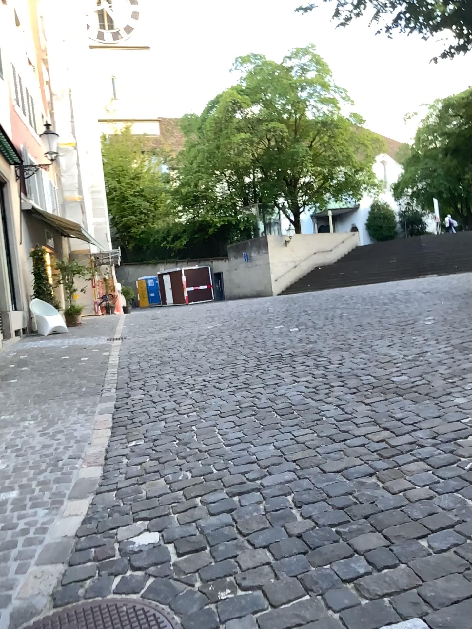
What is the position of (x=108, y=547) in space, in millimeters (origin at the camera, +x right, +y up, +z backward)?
(-598, -1134, -2482)

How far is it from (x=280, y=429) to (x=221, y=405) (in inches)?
38.6

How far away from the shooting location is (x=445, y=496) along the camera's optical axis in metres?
2.51

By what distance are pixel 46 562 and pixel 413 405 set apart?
2.64m

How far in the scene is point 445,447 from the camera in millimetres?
3041

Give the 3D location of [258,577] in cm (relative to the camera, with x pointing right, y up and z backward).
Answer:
(9, -107, -208)

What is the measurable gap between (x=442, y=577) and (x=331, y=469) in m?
1.04

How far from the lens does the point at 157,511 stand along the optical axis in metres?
2.77

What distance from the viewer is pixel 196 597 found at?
2018 mm

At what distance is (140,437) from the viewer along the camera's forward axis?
405 centimetres

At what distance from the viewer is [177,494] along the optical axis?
2938 millimetres

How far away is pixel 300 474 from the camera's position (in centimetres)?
295

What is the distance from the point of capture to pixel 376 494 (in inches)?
103

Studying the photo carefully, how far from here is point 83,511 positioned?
9.50ft

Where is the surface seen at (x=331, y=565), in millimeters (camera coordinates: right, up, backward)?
(384, -1020, -2082)
